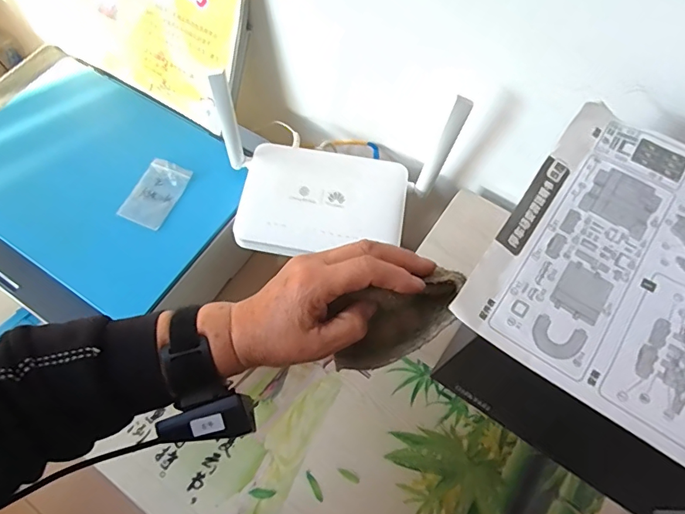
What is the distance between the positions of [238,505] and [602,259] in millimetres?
489

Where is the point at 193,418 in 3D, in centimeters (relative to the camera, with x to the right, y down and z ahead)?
(-11.0, 11.9, 33.1)

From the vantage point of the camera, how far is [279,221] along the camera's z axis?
536mm

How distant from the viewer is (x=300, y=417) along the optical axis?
61.5 cm

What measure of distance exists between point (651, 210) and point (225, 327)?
30.1cm

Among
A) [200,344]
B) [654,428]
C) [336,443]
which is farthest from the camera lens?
[336,443]

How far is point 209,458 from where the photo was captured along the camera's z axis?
0.585 metres

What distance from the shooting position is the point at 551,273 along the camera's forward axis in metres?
0.319

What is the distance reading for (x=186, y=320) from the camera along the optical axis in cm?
33.4

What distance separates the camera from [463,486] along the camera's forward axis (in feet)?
1.986

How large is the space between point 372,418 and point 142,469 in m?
0.304

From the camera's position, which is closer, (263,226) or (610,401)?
(610,401)

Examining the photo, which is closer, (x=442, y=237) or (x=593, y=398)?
(x=593, y=398)

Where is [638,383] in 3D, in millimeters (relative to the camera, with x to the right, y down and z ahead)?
(167, 73, 291)

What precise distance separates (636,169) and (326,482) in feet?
1.542

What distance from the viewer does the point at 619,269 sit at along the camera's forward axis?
325 millimetres

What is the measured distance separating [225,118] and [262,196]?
0.095 m

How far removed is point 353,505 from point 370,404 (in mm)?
124

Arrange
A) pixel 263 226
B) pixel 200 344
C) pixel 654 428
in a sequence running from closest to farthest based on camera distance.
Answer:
pixel 654 428, pixel 200 344, pixel 263 226

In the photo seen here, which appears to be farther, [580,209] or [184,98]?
[184,98]

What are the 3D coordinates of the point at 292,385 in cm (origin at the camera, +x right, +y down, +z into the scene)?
(-7.0, 17.5, 63.2)

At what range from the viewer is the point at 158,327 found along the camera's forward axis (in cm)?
32.9

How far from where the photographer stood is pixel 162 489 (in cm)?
56.2
